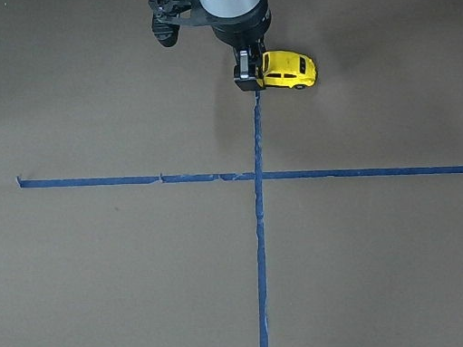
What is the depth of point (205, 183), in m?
0.826
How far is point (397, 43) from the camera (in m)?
0.924
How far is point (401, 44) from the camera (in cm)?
92.3
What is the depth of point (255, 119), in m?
0.865
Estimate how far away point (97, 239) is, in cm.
78.9
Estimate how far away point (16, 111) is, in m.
0.853
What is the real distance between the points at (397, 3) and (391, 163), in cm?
26.0
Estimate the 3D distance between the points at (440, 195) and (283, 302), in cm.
24.9
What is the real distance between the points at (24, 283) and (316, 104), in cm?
43.7
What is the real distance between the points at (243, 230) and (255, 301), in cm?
8.9
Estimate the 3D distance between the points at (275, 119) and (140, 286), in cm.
27.9
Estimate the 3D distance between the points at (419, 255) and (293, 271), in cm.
16.3
